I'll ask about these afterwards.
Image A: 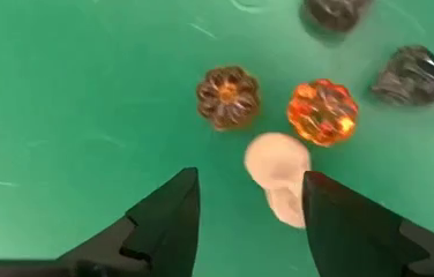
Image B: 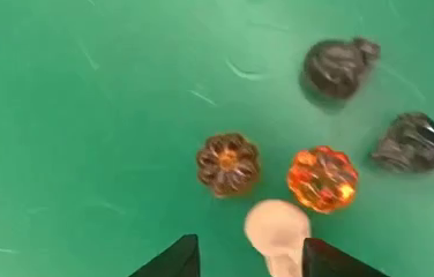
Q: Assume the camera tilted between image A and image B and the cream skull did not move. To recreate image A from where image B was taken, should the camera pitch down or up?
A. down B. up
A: A. down
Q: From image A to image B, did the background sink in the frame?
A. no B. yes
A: B. yes
